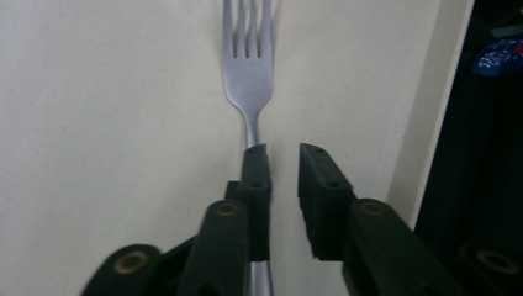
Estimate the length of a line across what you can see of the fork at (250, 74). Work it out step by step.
Real size ≈ 2.4 cm
Edges: (223, 74), (271, 74)
Size in the image = 271 − 223 = 48 px
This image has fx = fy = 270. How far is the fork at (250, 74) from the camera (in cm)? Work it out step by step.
Distance = focal length × real size / size in the image = 270 × 2.4 / 48 = 13.5 cm
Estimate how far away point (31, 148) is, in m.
0.122
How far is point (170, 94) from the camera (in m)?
0.130
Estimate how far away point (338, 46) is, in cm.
14.0
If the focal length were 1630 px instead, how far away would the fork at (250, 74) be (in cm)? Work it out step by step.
Distance = focal length × real size / size in the image = 1630 × 2.4 / 48 = 81.5 cm
